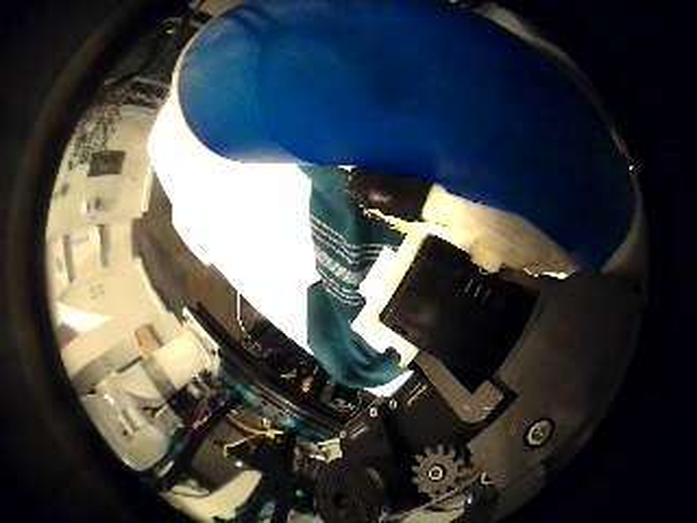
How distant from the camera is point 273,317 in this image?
28.8 centimetres

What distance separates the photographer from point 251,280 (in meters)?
0.285

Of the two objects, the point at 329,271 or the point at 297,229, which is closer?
the point at 329,271

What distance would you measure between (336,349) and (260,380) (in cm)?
21.3

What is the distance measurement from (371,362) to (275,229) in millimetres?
252

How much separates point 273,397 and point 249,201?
0.399 meters

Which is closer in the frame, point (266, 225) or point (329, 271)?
point (329, 271)

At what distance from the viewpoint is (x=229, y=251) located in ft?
0.946

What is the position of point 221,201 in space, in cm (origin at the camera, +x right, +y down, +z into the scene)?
(-25.2, -11.2, 27.6)

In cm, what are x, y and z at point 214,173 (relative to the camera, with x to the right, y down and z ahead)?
(-28.2, -18.1, 27.3)

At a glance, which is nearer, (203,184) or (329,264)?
(329,264)

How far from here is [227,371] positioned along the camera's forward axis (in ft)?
0.947

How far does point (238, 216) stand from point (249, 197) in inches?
1.72

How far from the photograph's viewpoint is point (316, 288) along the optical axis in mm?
219

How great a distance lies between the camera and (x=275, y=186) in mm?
244

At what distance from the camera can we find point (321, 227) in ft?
0.611

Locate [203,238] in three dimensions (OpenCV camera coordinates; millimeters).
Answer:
(-324, -42, 305)

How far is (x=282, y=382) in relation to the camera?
29.3 cm

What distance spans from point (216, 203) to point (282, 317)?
10.52 inches

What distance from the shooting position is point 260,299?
287 millimetres

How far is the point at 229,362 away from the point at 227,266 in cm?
21.4
